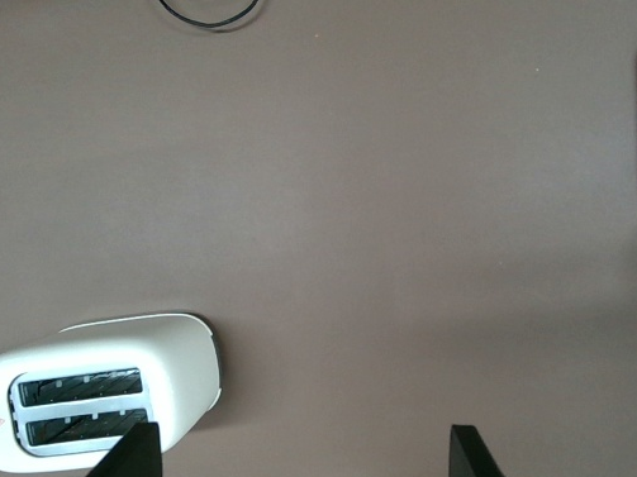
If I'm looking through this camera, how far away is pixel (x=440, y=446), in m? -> About 0.619 m from the camera.
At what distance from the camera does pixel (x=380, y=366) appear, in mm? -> Maybe 625 mm.
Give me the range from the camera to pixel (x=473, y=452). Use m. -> The camera is 0.126 m from pixel (x=473, y=452).
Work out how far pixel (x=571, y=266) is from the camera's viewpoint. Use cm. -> The depth is 60.6 cm.
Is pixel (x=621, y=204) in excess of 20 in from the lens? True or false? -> true
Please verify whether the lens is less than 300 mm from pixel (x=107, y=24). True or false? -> false
